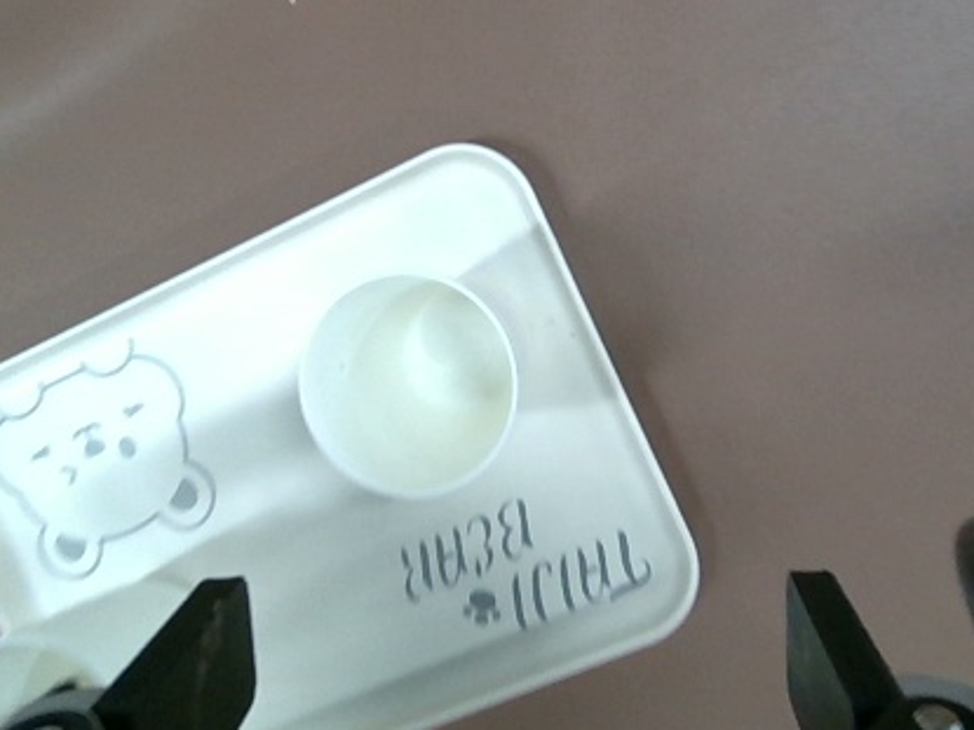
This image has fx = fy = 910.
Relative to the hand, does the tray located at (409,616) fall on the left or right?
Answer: Left.
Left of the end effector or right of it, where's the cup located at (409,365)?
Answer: Left.
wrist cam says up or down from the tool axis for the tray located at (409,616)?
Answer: Down.
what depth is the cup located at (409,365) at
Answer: 39.0 centimeters.
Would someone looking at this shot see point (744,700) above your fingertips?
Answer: No.
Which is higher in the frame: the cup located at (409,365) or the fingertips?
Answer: The cup located at (409,365).
